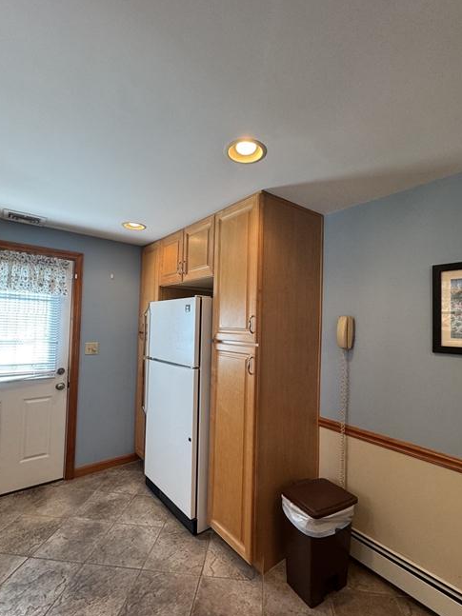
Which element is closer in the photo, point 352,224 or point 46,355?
point 352,224

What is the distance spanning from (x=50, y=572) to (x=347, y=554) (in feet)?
5.57

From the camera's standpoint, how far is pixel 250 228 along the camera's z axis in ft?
6.08

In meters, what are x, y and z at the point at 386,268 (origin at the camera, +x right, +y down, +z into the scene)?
(0.92, -0.24, 1.77)

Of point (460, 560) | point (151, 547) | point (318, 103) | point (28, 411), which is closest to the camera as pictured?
point (318, 103)

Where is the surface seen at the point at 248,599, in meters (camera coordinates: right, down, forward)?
(0.09, 1.55, 1.55)

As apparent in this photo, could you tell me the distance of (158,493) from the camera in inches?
95.8

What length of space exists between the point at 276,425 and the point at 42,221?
244 centimetres

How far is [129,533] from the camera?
6.68 ft

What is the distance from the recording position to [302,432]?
195 centimetres

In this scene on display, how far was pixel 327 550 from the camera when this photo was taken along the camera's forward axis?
1537 mm

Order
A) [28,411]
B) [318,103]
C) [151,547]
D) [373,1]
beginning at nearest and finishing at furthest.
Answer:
[373,1]
[318,103]
[151,547]
[28,411]

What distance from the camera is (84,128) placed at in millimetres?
1282

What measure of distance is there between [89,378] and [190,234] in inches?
67.1

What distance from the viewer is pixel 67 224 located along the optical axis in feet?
8.56

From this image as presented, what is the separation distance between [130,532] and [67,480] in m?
1.05

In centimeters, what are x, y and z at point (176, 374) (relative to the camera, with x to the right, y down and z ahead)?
(-40, 49, 220)

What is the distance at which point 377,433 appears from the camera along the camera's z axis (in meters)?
1.73

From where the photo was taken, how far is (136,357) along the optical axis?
3.19 m

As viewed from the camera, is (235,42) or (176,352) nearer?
(235,42)

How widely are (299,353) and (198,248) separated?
3.63ft

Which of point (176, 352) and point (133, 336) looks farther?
point (133, 336)

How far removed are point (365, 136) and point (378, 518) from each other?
201 cm
